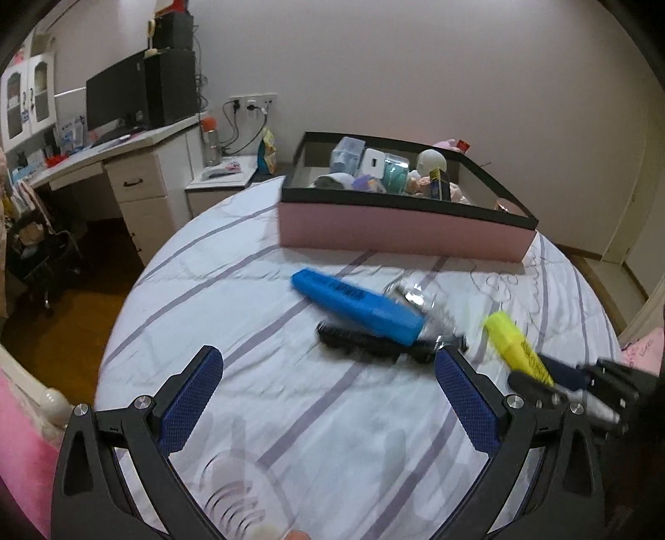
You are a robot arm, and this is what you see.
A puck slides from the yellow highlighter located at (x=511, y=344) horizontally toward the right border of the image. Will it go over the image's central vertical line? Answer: No
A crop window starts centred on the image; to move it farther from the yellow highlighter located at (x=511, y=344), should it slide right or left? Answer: Left
